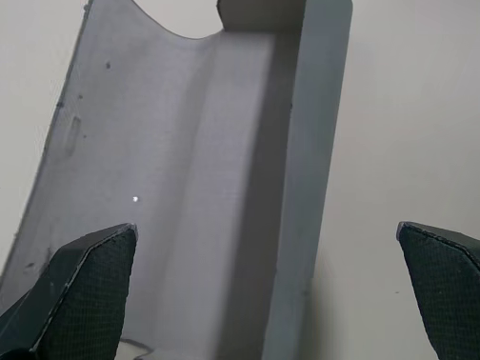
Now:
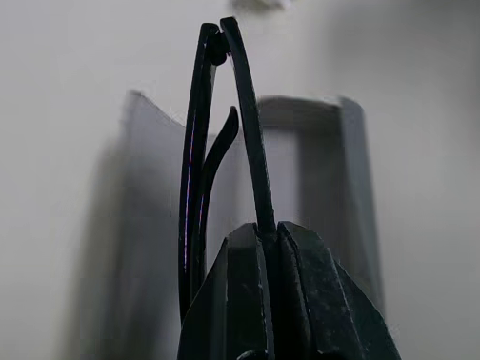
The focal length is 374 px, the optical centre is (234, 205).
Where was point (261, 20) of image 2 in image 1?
out of view
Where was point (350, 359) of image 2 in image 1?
on the gripper
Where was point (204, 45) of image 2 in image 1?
moved
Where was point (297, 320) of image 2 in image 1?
on the gripper
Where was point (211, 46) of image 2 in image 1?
moved
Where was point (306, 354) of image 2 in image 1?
on the gripper
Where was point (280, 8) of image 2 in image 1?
out of view
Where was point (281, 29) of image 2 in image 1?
out of view
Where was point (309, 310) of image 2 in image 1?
on the gripper
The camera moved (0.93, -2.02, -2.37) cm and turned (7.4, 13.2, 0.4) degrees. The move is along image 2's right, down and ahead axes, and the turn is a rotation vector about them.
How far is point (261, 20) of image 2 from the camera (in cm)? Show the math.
Match in image 1: out of view, so can't triangulate
Depth ≈ 23.8 cm
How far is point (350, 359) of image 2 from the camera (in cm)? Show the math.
Match in image 1: it moves with the camera, so can't triangulate
Depth ≈ 5.6 cm
